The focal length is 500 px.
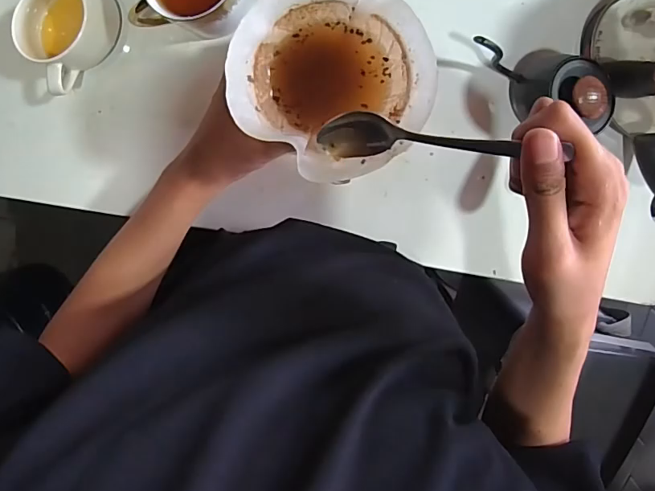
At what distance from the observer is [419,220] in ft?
1.561

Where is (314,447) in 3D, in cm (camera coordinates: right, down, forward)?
(-0.5, 9.1, 20.9)

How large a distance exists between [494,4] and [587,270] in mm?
319

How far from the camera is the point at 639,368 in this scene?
674 mm

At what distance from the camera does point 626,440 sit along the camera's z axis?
27.78 inches

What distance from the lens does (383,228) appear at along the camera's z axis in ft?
1.570

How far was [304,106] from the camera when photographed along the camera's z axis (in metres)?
0.298

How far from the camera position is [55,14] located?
401 millimetres

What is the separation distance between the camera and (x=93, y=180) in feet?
1.493

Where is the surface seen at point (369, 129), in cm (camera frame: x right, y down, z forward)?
(2.3, -6.1, 25.7)

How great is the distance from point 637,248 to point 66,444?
1.889 ft

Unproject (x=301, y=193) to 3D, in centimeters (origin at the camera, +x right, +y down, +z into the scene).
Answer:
(-2.4, -5.0, 46.8)

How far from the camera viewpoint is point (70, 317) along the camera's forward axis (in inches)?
13.50

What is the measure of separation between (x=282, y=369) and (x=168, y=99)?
306 mm

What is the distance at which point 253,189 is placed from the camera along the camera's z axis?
1.516 ft
